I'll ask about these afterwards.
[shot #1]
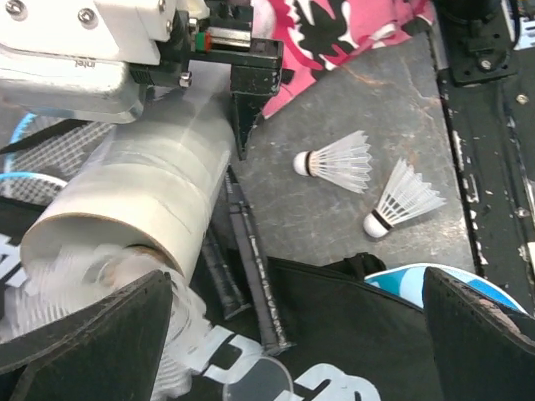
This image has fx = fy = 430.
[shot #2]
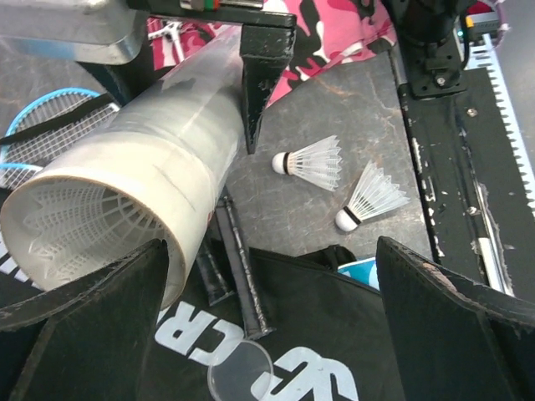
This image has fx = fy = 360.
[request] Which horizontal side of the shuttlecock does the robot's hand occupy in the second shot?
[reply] Left
